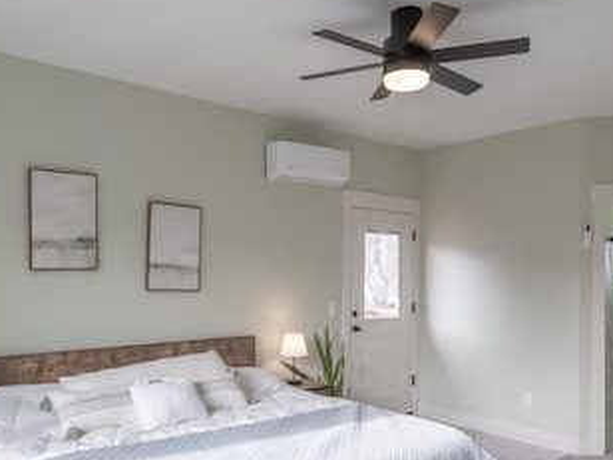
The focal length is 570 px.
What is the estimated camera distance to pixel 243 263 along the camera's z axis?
4.39 meters

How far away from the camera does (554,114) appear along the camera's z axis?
4.58 metres

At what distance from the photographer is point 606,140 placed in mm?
4614

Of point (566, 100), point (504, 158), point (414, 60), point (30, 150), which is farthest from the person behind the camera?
point (504, 158)

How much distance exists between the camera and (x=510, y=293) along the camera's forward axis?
503cm

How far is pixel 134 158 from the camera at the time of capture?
151 inches

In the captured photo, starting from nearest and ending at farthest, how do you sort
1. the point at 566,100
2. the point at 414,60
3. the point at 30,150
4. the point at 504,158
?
the point at 414,60 < the point at 30,150 < the point at 566,100 < the point at 504,158

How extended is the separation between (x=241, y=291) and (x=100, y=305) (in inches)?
43.6

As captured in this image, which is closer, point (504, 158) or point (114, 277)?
point (114, 277)

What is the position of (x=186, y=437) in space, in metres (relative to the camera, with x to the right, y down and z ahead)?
(-0.54, 0.92, 2.48)

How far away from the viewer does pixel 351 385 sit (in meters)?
5.09

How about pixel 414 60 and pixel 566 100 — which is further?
pixel 566 100

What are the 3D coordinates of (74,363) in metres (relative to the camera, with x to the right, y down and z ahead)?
(-1.41, 0.82, 3.41)

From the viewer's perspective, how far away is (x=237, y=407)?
10.4 ft

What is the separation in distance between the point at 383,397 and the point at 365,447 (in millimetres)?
3020

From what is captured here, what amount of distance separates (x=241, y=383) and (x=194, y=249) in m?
1.02

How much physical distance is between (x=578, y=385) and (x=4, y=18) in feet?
15.1

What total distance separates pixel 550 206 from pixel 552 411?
1.68 meters

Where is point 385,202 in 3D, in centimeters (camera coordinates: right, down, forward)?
(73, -25, 544)

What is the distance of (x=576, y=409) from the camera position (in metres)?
4.50

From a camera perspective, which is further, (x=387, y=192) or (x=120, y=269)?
(x=387, y=192)

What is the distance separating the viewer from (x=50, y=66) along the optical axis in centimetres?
352

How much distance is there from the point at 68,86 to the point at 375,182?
2.80 meters
